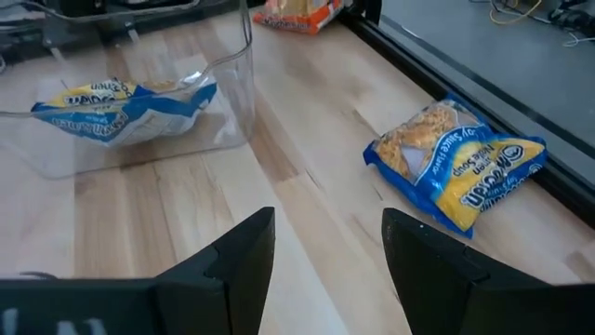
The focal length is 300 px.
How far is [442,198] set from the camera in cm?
25.0

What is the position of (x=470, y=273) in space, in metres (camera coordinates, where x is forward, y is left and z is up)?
(0.062, -0.035, -0.022)

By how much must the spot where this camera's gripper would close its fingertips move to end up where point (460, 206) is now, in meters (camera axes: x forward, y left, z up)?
(0.136, -0.119, -0.013)

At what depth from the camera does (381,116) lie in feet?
1.196

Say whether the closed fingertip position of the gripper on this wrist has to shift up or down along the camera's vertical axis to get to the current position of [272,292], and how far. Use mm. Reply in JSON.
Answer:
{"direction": "down", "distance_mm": 79}

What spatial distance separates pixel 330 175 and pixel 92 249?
0.743 ft

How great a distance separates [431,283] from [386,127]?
11.69 inches

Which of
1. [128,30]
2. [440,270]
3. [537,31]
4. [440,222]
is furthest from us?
[537,31]

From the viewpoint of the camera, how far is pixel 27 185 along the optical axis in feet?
1.018

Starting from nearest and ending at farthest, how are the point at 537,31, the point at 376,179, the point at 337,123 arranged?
1. the point at 376,179
2. the point at 337,123
3. the point at 537,31

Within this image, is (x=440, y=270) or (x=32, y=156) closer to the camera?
(x=440, y=270)

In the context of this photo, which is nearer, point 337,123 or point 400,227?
point 400,227

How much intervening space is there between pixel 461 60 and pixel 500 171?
251.6cm

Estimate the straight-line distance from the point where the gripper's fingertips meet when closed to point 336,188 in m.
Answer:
0.189

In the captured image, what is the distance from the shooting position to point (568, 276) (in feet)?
0.765

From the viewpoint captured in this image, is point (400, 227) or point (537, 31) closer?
point (400, 227)

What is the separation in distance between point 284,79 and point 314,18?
0.434 feet

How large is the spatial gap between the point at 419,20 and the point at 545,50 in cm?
104.4

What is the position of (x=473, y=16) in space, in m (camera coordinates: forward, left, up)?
(2.831, -1.625, 1.433)

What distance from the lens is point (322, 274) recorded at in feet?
0.794

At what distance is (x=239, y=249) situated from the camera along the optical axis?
0.072 m

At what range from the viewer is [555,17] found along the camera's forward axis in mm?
2756

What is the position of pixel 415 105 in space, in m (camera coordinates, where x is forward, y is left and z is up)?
(0.376, -0.141, 0.077)

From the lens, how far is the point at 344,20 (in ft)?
1.702

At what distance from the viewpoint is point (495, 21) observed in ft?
9.034

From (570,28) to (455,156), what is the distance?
3455 mm

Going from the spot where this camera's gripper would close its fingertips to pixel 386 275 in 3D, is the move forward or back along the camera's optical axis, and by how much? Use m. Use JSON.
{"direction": "forward", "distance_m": 0.130}
